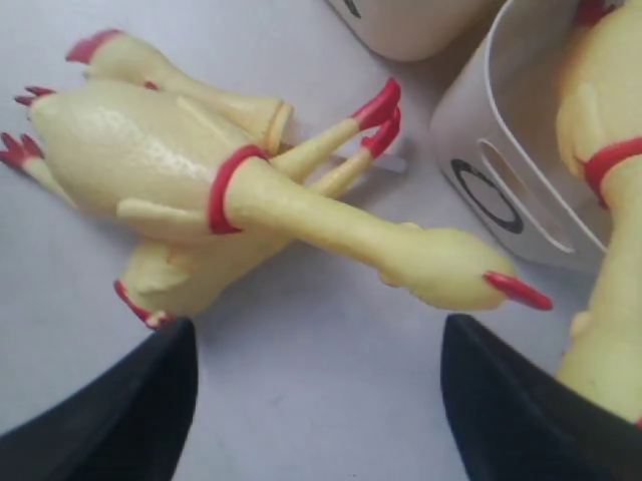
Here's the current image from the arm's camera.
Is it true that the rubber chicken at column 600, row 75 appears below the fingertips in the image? no
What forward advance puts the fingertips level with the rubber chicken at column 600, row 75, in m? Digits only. 0.173
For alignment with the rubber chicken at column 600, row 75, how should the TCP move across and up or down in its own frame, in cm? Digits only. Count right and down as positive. 15.2, -5.2
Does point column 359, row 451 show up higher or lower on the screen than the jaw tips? lower
